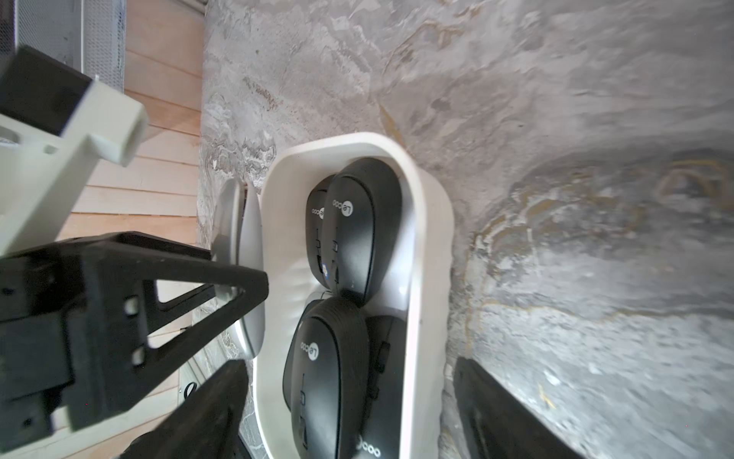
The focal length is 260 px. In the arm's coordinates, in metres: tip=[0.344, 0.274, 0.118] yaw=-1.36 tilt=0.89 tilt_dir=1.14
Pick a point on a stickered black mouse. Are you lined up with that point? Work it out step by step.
Stickered black mouse: pixel (317, 196)
Where the gripper would land if it went straight down: (411, 341)
Gap right in the image ≈ -0.111 m
Gap up in the image ≈ 0.078 m
Image right, in the arm's axes = (cos(yaw), sin(yaw)) = (cos(-1.36), sin(-1.36)) = (0.209, -0.978)
Image up, in the arm's axes = (-sin(yaw), cos(yaw)) = (0.978, 0.209)
Move = gap right * image right + gap up * image up = -0.111 * (0.209, -0.978) + 0.078 * (0.978, 0.209) = (0.053, 0.125) m
Goal = tip + move = (0.344, 0.274) + (0.053, 0.125) = (0.397, 0.399) m
Distance to move = sqrt(0.053^2 + 0.125^2) = 0.136 m
Lined up (within 0.02 m)? 0.136 >= 0.02, so no
